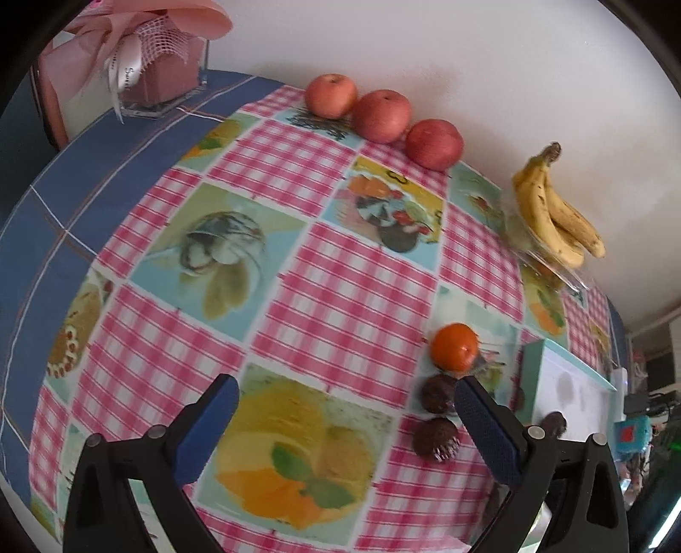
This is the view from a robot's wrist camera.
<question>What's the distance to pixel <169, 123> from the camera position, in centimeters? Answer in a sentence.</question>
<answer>In camera coordinates, pixel <169, 123> has a depth of 23 centimeters.</answer>
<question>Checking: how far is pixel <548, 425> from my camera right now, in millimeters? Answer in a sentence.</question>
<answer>The estimated depth of pixel <548, 425> from the camera is 189 millimeters.</answer>
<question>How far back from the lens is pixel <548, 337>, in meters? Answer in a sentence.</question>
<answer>Pixel <548, 337> is at a depth of 0.26 meters.</answer>
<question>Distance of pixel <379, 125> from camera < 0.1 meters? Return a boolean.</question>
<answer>false</answer>
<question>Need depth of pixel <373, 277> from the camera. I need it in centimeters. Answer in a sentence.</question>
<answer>The camera is separated from pixel <373, 277> by 22 centimeters.</answer>
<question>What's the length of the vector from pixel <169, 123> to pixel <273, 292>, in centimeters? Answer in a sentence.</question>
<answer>Pixel <273, 292> lies at a distance from pixel <169, 123> of about 29 centimeters.</answer>
